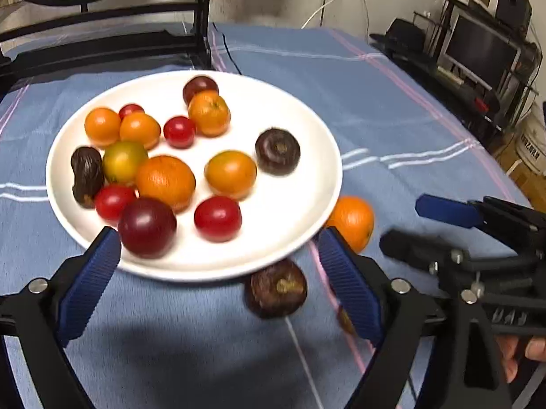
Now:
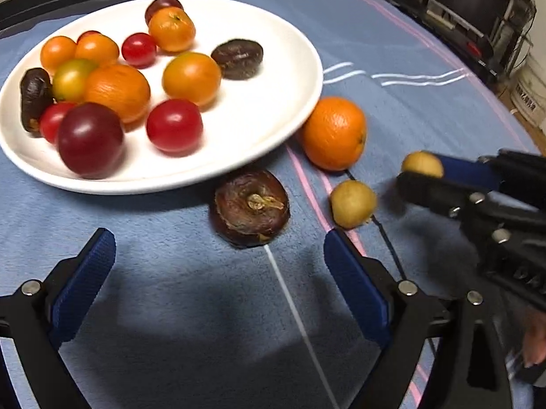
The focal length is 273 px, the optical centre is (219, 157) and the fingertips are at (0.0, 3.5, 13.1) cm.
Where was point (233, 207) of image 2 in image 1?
[265, 290]
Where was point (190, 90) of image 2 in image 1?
[231, 185]
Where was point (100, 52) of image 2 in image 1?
[145, 131]
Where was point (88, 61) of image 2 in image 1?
[136, 144]
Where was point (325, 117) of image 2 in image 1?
[341, 216]
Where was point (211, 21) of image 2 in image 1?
[244, 102]
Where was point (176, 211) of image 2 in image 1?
[217, 289]
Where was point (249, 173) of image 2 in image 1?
[278, 264]
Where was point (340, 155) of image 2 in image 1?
[351, 246]
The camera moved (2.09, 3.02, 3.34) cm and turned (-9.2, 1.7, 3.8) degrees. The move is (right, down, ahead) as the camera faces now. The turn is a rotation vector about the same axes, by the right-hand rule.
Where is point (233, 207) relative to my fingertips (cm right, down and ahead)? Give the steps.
Match in image 1: (265, 290)
Lens distortion: too large to triangulate
Estimated depth ≈ 12.8 cm
Right of the camera = (x − centre x) × depth ÷ focal length = (233 − 219) × 12.8 ÷ 273 = 0.7 cm
Down from the camera = (y − centre y) × depth ÷ focal length = (207 − 157) × 12.8 ÷ 273 = 2.3 cm
From the fingertips = (right, down, depth) − fingertips = (0.7, 2.3, 12.8) − (0.0, 3.5, 13.1) = (0.7, -1.2, -0.3) cm
Is that point where the fingertips would close? maybe
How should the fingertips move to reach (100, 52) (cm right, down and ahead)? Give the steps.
Match in image 1: (145, 131)
Lens distortion: too large to triangulate
Estimated depth ≈ 19.7 cm
Right of the camera ≈ -9.7 cm
Down from the camera ≈ -8.6 cm
From the fingertips = (right, down, depth) − fingertips = (-9.7, -8.6, 19.7) − (0.0, 3.5, 13.1) = (-9.7, -12.1, 6.6) cm
Is that point where the fingertips would close? no
